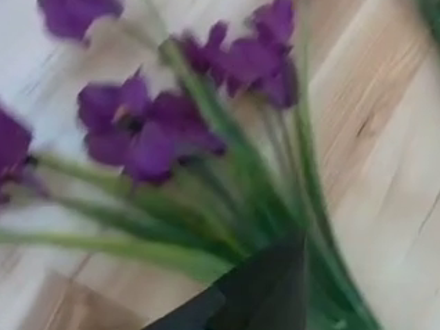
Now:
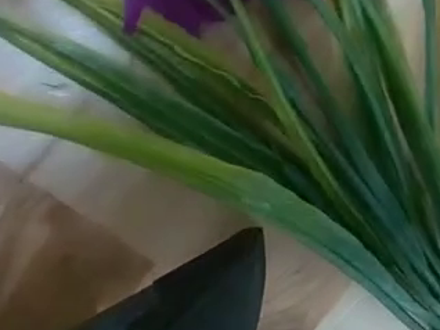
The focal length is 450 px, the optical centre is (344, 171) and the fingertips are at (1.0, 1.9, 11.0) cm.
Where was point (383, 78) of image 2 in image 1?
[269, 190]
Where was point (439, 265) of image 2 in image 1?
[323, 293]
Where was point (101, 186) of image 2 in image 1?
[114, 278]
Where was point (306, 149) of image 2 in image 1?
[226, 236]
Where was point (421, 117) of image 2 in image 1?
[296, 208]
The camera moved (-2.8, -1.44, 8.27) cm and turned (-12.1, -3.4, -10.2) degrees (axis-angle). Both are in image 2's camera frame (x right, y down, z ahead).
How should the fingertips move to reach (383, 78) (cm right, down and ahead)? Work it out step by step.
Same point in image 1: (269, 190)
Lens distortion: small
With the camera's turn undone = (269, 190) rotated by (12.1, 3.4, 10.2) degrees = (301, 84)
Parallax in x = 301 - 383 = -82 px
Pixels from centre = 301 - 344 = -43 px
Depth = (focal length * move right - pixels from centre * move ahead) / parallax = (450 * (-2.8) - (-43) * 8.27) / (-82) = (-1260 - (-355.61)) / (-82) = -904.39 / (-82) = 11.0 cm
Right of the camera = (x - centre x) * depth / focal length = (383 - 344) * 11.0 / 450 = 1.0 cm
Down from the camera = (y - centre y) * depth / focal length = (78 - 171) * 11.0 / 450 = -2.3 cm
Offset = (right, down, depth) - fingertips = (1.0, -2.3, 11.0) - (1.0, 1.9, 11.0) = (0.0, -4.2, 0.0) cm
Between the fingers? no
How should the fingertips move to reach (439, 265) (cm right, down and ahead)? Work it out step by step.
Same point in image 1: (323, 293)
Lens distortion: small
With the camera's turn undone = (323, 293) rotated by (12.1, 3.4, 10.2) degrees = (338, 192)
Parallax in x = 338 - 439 = -101 px
Pixels from centre = 338 - 344 = -6 px
Depth = (focal length * move right - pixels from centre * move ahead) / parallax = (450 * (-2.8) - (-6) * 8.27) / (-101) = (-1260 - (-49.62)) / (-101) = -1210.38 / (-101) = 12.0 cm
Right of the camera = (x - centre x) * depth / focal length = (439 - 344) * 12.0 / 450 = 2.5 cm
Down from the camera = (y - centre y) * depth / focal length = (265 - 171) * 12.0 / 450 = 2.5 cm
Offset = (right, down, depth) - fingertips = (2.5, 2.5, 12.0) - (1.0, 1.9, 11.0) = (1.5, 0.6, 1.0) cm
Between the fingers? maybe
